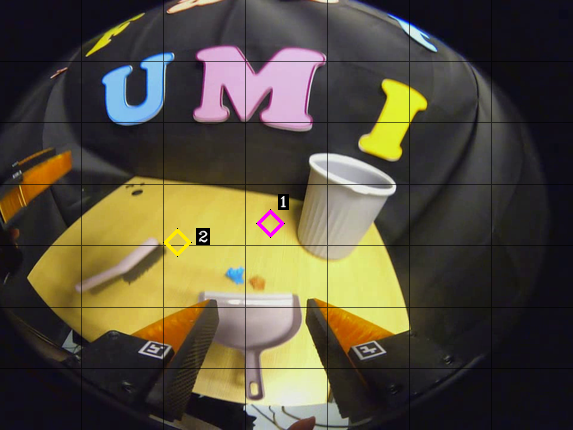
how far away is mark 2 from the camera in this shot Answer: From where the picture was taken, mark 2 is about 442 mm away.
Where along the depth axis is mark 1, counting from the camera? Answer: Mark 1 lies at roughly 580 mm from the camera.
